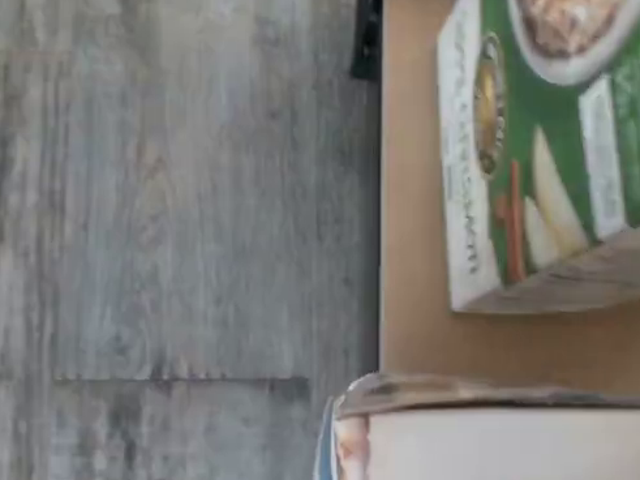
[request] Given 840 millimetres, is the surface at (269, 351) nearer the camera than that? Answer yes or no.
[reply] Yes
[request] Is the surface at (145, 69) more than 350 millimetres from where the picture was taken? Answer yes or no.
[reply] Yes
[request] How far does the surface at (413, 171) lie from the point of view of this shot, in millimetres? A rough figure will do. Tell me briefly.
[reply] Around 357 millimetres.
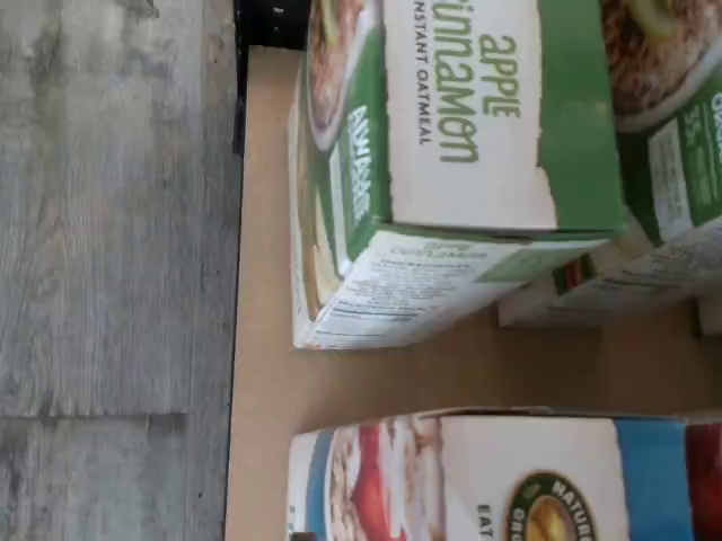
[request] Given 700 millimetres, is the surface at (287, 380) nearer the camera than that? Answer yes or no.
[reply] Yes
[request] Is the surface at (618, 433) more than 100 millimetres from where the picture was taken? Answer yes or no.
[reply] Yes
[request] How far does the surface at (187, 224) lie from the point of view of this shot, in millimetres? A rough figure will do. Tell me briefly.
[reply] Around 436 millimetres.
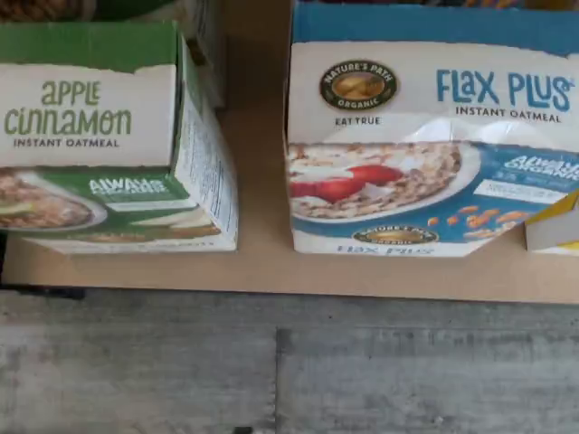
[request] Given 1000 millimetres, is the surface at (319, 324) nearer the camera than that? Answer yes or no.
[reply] Yes
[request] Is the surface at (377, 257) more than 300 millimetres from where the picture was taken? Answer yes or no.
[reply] Yes
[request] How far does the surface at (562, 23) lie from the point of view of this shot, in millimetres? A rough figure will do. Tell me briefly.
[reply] Around 216 millimetres.
